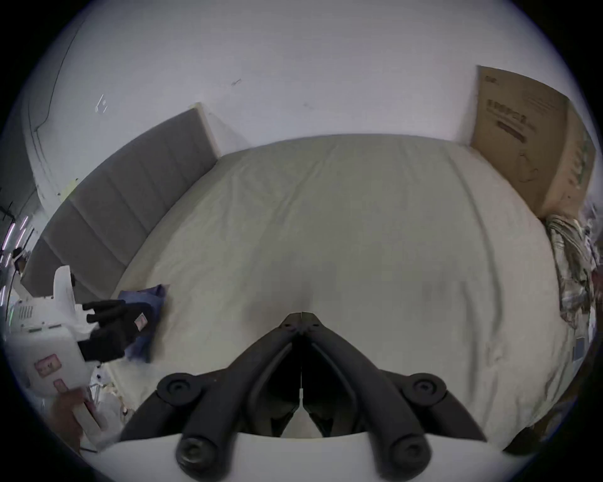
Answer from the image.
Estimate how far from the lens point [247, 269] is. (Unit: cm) The depth is 33.0cm.
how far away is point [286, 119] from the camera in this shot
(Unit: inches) About 30.3in.
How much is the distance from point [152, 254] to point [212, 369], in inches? Around 17.4in, point to point.
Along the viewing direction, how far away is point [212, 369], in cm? Approximately 20.8cm.
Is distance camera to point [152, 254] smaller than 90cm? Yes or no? Yes.
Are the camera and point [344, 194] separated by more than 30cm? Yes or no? Yes.
